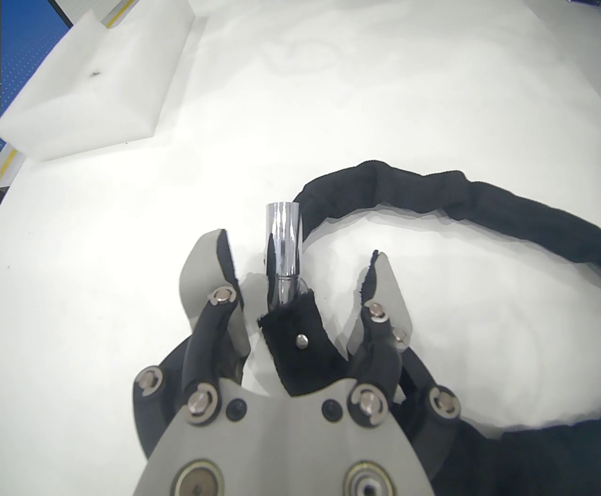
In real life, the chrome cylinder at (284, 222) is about 4.6 cm long.
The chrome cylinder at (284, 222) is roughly 1.7 cm across.
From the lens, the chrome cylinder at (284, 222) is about 10.4 cm away.
